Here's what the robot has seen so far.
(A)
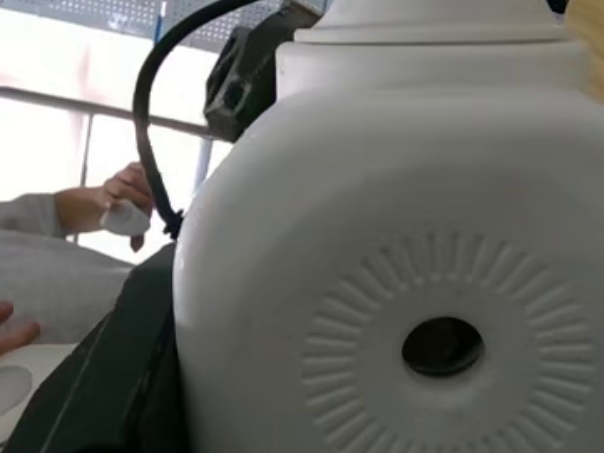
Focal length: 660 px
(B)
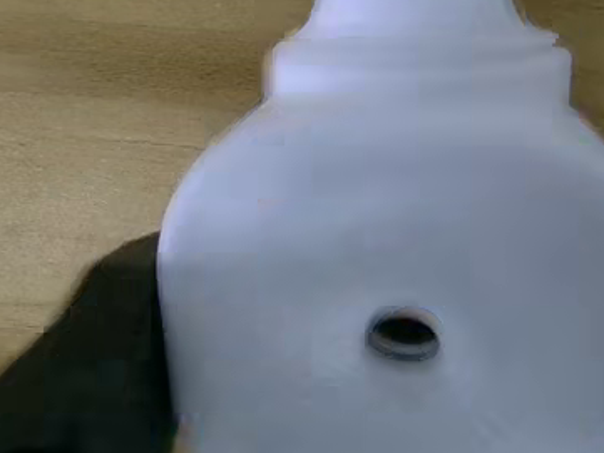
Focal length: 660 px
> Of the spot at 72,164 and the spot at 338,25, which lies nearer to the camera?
spot at 338,25
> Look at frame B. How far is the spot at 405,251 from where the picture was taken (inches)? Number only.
2.7
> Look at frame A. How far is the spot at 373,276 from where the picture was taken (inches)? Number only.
2.6
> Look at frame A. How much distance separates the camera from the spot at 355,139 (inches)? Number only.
2.4
